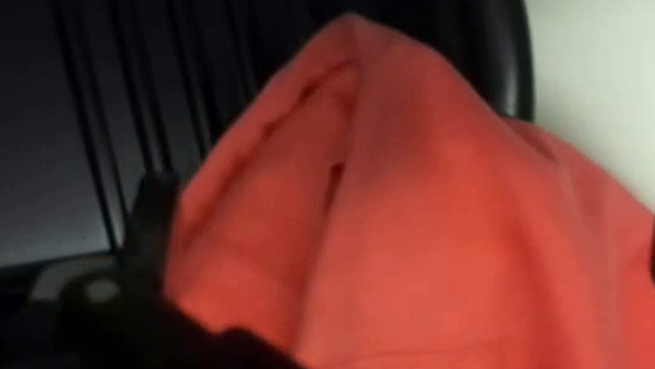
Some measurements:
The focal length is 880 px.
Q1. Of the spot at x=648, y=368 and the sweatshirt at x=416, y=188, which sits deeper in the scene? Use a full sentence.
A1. Depth comparison of the spot at x=648, y=368 and the sweatshirt at x=416, y=188: the farther is the spot at x=648, y=368.

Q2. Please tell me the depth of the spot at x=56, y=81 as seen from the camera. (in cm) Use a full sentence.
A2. The distance from the camera to the spot at x=56, y=81 is 27.0 centimetres.

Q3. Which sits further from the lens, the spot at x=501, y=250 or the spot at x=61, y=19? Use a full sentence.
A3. In this photo, of the spot at x=61, y=19 and the spot at x=501, y=250, the more distant one is the spot at x=61, y=19.

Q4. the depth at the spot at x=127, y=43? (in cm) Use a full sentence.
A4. The scene depth at the spot at x=127, y=43 is 26.4 centimetres.

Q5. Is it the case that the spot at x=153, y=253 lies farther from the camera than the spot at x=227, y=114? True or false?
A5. False.

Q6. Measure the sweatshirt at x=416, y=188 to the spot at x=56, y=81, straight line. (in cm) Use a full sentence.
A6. The segment joining the sweatshirt at x=416, y=188 and the spot at x=56, y=81 has a length of 12.7 centimetres.

